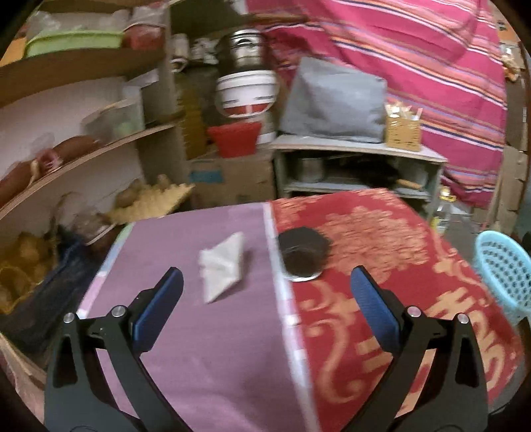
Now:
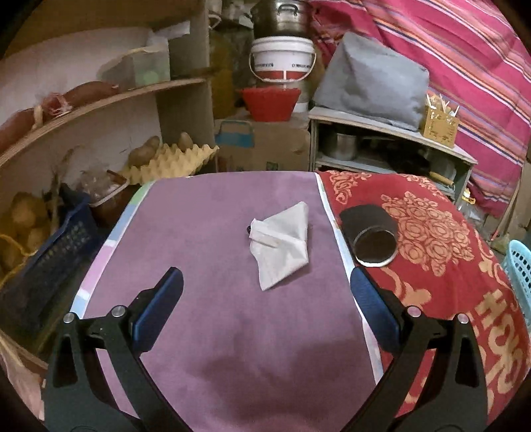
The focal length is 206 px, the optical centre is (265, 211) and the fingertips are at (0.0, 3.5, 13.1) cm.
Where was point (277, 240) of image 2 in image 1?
[217, 265]
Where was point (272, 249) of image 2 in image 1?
[214, 271]
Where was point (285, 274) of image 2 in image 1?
[221, 291]
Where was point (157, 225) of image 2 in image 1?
[137, 258]
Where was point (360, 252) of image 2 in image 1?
[290, 269]
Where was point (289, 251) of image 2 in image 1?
[224, 272]
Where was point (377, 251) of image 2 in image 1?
[302, 267]
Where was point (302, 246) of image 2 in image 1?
[235, 267]
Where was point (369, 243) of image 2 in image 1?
[291, 262]
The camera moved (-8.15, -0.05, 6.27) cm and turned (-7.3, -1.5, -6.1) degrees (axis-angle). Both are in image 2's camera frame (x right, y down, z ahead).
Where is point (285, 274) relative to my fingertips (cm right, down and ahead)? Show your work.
In image 1: (221, 291)
Lens distortion: too large to triangulate
Depth by eye: about 20.8 cm
Right of the camera: about 2.1 cm
Down from the camera: about 6.6 cm
Offset = (right, down, depth) - fingertips = (2.1, 6.6, 20.8) - (0.0, 3.5, 13.1) = (2.1, 3.1, 7.7) cm
Between the fingers? no
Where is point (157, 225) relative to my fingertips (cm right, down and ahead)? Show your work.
In image 1: (137, 258)
Lens distortion: too large to triangulate
Depth by eye: about 29.5 cm
Right of the camera: about -17.2 cm
Down from the camera: about 2.2 cm
Offset = (right, down, depth) - fingertips = (-17.2, 2.2, 29.5) - (0.0, 3.5, 13.1) = (-17.2, -1.3, 16.4) cm
Between the fingers? no
